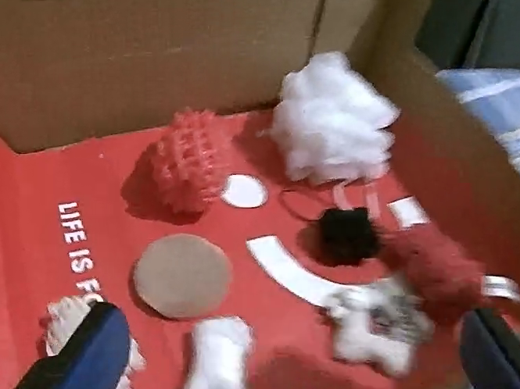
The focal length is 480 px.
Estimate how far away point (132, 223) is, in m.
0.30
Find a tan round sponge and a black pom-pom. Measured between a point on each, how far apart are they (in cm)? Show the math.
Tan round sponge: at (183, 275), depth ~ 26.8 cm
Black pom-pom: at (347, 234), depth ~ 29.8 cm
Offset across the image ~ 9.9 cm
Depth offset = 29.8 - 26.8 = 3.0 cm
Straight-line distance = sqrt(offset across the image**2 + depth offset**2) = sqrt(9.9**2 + 3.0**2) = 10.3 cm
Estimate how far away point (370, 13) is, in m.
0.37
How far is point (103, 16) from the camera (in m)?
0.27
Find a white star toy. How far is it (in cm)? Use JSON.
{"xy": [374, 328], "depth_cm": 26.9}
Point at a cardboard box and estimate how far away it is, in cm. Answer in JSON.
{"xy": [171, 51], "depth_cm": 31.7}
